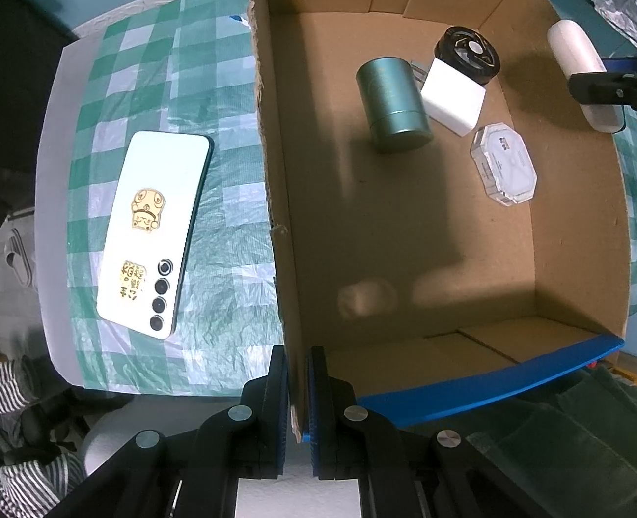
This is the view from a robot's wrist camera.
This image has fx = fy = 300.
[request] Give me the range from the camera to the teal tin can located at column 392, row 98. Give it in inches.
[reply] approx. 6.9 in
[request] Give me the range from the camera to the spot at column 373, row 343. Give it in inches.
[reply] approx. 8.5 in
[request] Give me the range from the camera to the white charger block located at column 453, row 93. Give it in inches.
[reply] approx. 7.5 in
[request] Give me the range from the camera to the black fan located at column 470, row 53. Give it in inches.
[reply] approx. 7.4 in
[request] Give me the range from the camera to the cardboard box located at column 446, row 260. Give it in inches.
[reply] approx. 8.6 in
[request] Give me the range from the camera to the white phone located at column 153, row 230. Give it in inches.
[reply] approx. 7.9 in
